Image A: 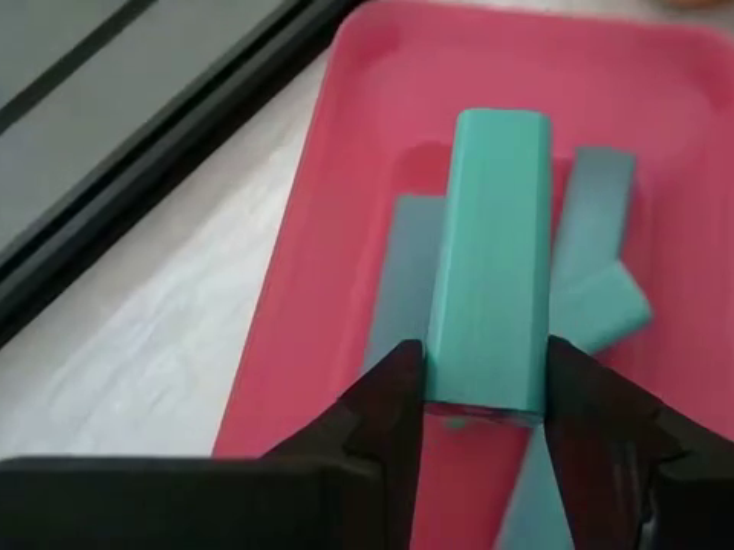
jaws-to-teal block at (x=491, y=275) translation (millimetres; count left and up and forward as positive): -4, +22, -2
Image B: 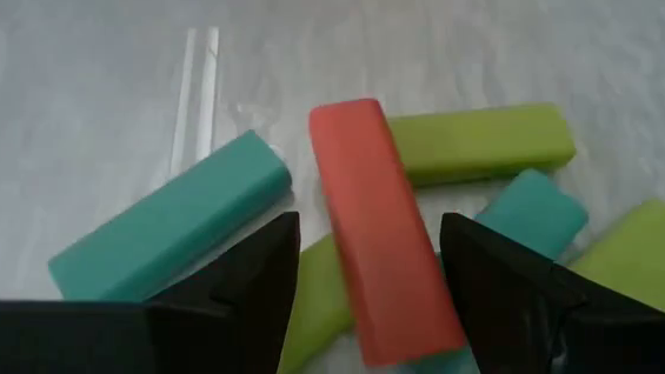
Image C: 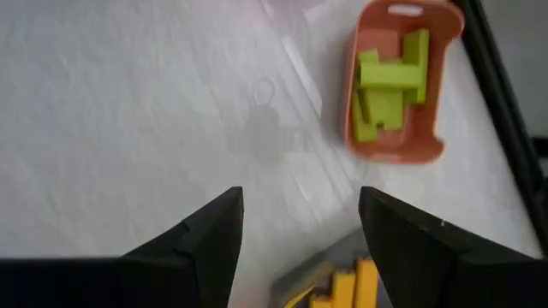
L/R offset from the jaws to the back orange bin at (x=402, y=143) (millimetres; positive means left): -142
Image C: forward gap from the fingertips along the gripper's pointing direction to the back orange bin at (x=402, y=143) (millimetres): 217
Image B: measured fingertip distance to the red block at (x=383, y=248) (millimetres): 13
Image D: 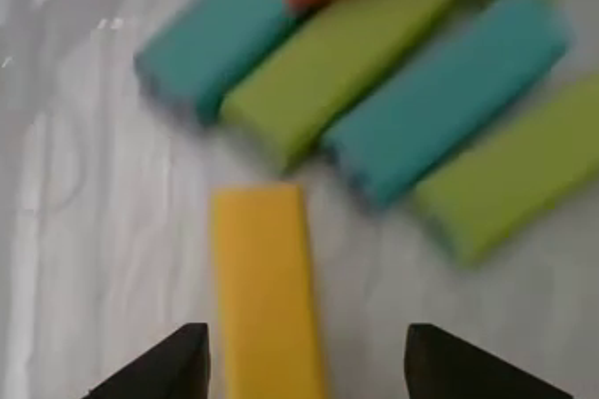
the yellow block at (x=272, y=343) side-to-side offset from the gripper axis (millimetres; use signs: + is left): +2
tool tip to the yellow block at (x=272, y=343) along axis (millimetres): 21
